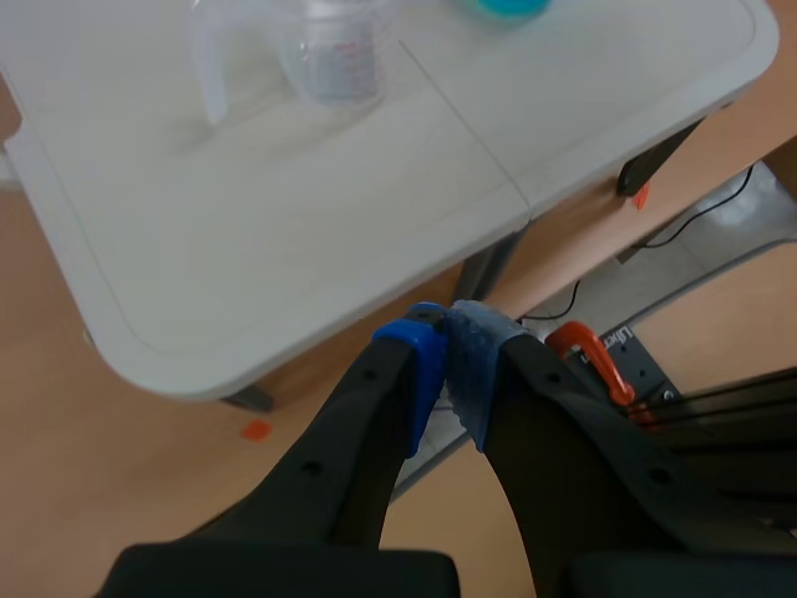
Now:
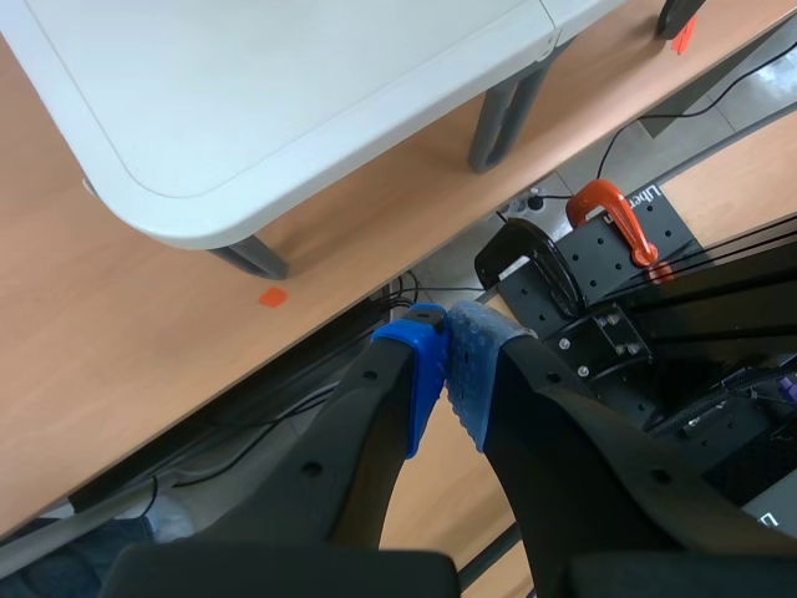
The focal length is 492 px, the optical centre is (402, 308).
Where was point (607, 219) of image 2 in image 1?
[583, 359]
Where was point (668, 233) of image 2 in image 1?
[642, 373]
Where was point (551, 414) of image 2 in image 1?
on the gripper
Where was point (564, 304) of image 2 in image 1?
hidden
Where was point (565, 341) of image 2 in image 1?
hidden
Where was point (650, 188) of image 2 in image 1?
[623, 329]
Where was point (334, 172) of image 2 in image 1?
[326, 330]
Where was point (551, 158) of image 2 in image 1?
[528, 299]
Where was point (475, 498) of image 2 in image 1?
out of view
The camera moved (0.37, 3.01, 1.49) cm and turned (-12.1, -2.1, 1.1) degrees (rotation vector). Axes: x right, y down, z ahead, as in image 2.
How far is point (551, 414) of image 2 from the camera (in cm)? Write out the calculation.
Match in image 1: it moves with the camera, so can't triangulate
Depth ≈ 8.3 cm
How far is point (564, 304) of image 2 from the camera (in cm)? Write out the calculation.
Match in image 1: hidden, so can't triangulate
Depth ≈ 45.7 cm
